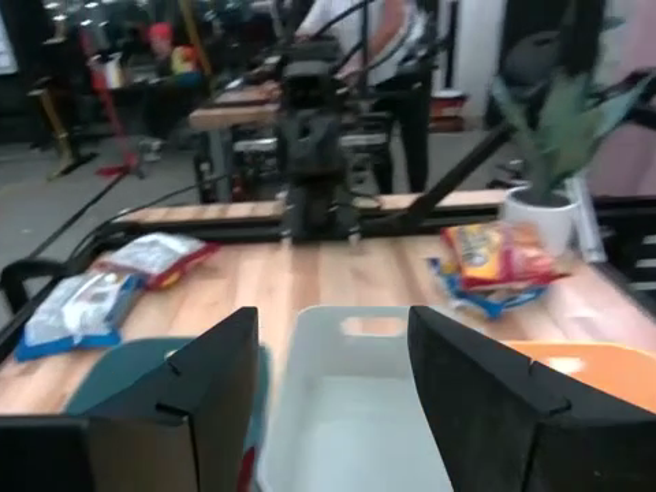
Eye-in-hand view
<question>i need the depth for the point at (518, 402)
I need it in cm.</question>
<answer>It's about 6.5 cm away.</answer>
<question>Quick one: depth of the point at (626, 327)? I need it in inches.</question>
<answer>The point at (626, 327) sits about 20.3 in away.</answer>
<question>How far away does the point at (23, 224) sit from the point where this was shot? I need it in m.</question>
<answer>The camera is 3.069 m from the point at (23, 224).</answer>
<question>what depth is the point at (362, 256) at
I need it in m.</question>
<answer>Its depth is about 0.684 m.</answer>
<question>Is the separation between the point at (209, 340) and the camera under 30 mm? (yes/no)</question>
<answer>no</answer>
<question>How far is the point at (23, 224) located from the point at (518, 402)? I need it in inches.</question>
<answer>The distance is about 148.5 in.</answer>
